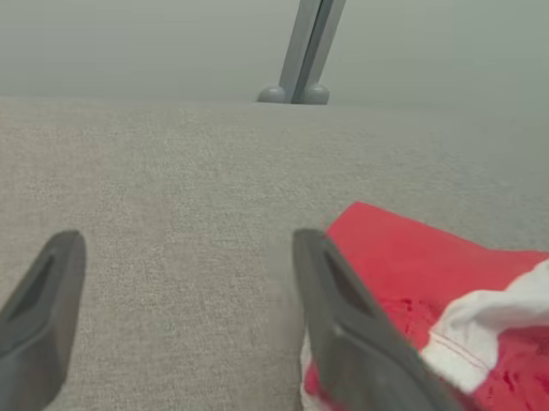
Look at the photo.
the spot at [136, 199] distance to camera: 11.9 inches
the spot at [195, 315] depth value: 9.7 inches
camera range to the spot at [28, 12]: 23.2 inches
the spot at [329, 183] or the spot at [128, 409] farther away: the spot at [329, 183]
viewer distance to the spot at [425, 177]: 15.4 inches
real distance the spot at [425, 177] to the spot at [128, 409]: 10.6 inches
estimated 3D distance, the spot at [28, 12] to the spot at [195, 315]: 20.2 inches
